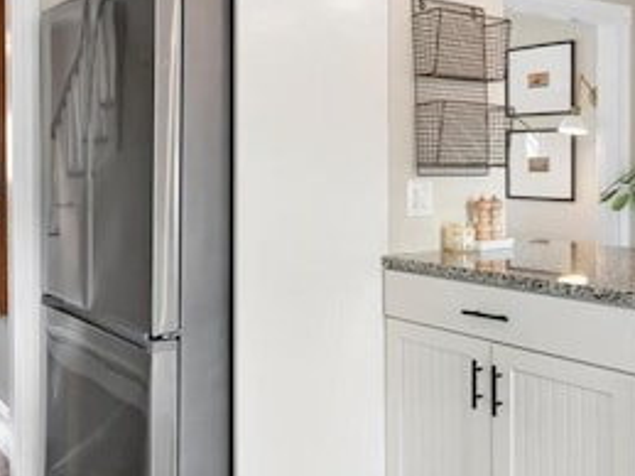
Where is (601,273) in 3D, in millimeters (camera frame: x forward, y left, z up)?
(2184, -725, -83)

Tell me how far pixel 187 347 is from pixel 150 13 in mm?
901

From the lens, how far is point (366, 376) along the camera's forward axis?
2447 mm

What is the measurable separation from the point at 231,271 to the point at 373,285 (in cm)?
53

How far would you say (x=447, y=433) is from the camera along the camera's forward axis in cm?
233

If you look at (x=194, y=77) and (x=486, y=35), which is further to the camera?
(x=486, y=35)

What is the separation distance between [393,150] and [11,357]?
1579 mm

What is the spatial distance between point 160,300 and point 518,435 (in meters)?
1.00

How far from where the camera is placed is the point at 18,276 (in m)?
2.59

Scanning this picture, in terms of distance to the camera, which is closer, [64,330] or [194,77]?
[194,77]

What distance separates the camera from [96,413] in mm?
2258

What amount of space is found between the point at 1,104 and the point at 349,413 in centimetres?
183

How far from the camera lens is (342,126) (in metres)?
2.31

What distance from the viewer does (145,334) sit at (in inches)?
78.6

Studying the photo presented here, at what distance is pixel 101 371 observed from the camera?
2.22 meters

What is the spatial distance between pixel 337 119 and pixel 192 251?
0.62m

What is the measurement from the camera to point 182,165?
1.97 m

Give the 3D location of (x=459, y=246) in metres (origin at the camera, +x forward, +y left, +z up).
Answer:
(2.60, -0.44, -0.02)

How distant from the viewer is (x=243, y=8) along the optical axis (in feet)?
6.66

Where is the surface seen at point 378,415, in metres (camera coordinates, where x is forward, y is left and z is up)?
(2.49, -0.17, -0.55)

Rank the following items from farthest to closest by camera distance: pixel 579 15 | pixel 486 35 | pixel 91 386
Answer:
pixel 579 15
pixel 486 35
pixel 91 386

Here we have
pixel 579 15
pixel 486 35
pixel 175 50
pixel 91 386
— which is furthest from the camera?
pixel 579 15

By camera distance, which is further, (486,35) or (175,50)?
(486,35)
